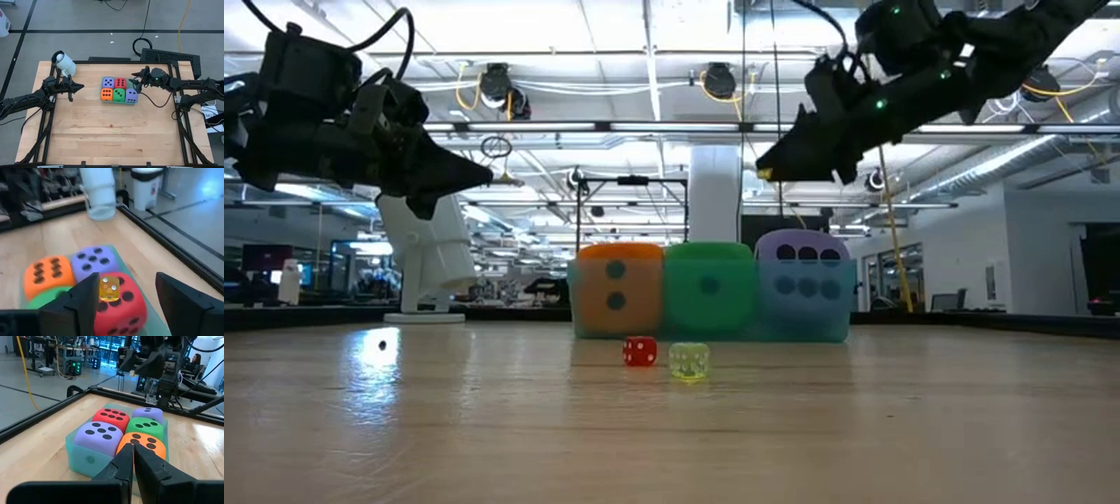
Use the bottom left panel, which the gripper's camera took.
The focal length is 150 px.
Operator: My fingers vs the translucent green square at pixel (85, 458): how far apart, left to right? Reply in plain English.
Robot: With respect to the gripper tips, the lateral displacement of the translucent green square at pixel (85, 458) is 7.0 centimetres to the left.
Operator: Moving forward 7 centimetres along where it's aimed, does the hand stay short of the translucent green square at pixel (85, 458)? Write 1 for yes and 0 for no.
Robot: 1
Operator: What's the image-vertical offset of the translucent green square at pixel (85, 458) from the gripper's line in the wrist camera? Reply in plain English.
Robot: In the gripper's frame, the translucent green square at pixel (85, 458) sits relative to its pointing line, up or down, at 9.6 centimetres down.
